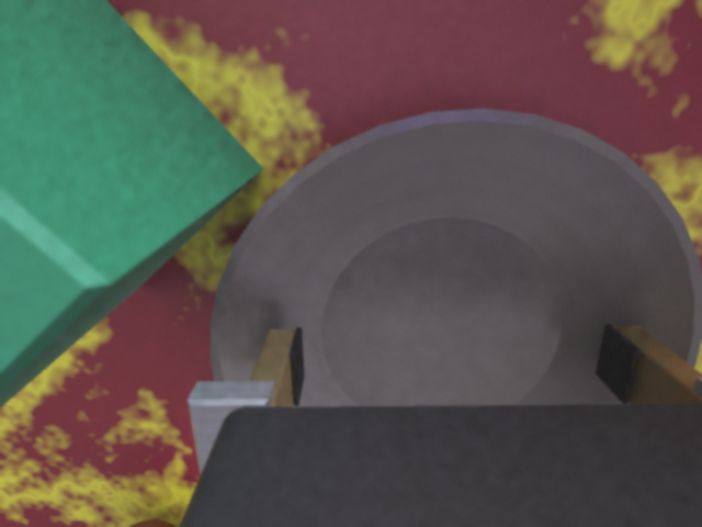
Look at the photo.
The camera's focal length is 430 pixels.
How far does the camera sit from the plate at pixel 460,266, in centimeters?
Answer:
Around 14.9 cm.
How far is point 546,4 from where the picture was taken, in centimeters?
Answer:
12.5 cm from the camera.
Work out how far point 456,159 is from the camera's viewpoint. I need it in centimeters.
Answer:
The depth is 12.5 cm.
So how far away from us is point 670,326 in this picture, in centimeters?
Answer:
13.8 cm.
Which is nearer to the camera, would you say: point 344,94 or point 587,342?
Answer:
Point 344,94 is in front.
